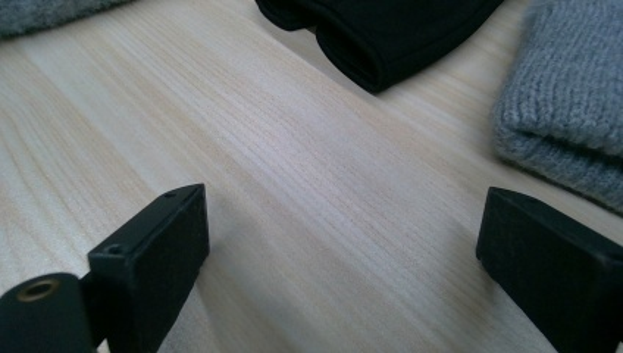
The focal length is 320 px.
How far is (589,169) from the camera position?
0.106m

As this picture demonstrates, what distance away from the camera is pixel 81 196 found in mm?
112

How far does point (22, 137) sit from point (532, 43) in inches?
7.94

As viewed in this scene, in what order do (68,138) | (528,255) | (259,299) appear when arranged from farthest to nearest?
(68,138)
(259,299)
(528,255)

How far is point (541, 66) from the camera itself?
112 millimetres

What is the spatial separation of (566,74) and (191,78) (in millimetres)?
141

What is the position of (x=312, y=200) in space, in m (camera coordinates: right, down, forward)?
(0.000, 0.008, 0.110)

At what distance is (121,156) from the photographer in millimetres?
120

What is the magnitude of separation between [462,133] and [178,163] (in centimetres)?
10.8

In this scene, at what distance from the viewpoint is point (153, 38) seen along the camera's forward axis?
0.148m

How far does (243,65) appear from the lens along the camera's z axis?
0.140 metres

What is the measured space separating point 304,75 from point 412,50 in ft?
0.145

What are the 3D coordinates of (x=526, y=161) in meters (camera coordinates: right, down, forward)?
(0.075, -0.005, 0.111)

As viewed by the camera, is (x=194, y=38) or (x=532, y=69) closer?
(x=532, y=69)

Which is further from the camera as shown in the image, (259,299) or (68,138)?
(68,138)

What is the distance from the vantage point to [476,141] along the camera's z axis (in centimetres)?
12.1

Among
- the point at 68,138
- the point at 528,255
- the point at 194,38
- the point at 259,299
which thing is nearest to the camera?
the point at 528,255

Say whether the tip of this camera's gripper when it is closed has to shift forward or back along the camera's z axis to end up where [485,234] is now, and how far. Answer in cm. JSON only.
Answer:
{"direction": "back", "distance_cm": 3.0}

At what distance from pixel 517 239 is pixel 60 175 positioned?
0.146 m

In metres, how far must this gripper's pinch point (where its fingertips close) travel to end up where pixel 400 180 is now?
0.023

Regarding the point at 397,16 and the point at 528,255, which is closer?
the point at 528,255

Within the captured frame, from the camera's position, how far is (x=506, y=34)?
0.148 meters

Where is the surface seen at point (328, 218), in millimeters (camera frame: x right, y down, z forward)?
(6, 14, 107)

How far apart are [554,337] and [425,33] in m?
0.114

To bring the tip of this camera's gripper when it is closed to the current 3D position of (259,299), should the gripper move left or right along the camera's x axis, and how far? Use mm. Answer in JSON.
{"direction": "left", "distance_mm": 24}

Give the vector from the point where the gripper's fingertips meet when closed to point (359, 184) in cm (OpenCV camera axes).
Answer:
(0.8, -0.4, 0.0)

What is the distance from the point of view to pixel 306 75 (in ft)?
0.446
